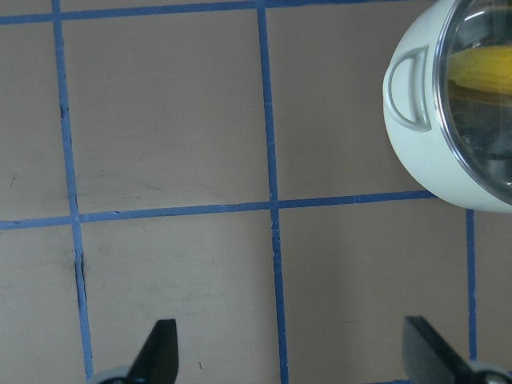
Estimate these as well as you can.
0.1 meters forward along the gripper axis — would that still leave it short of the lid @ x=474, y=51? Yep.
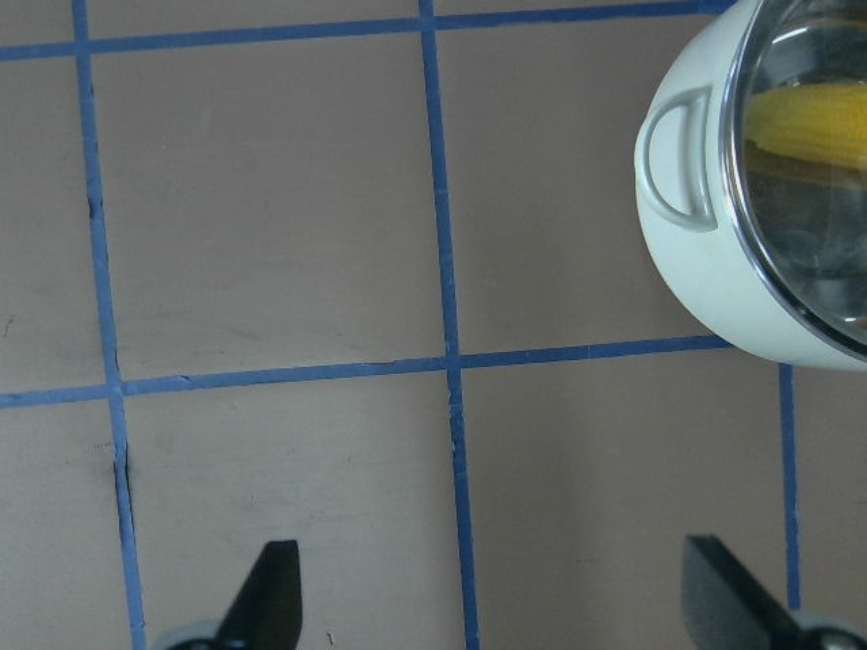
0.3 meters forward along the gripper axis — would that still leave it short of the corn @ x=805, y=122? Nope.
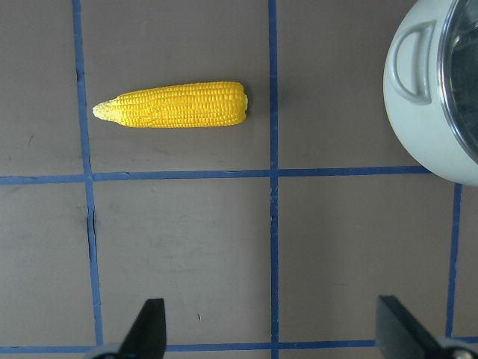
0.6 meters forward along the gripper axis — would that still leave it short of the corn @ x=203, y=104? Nope.
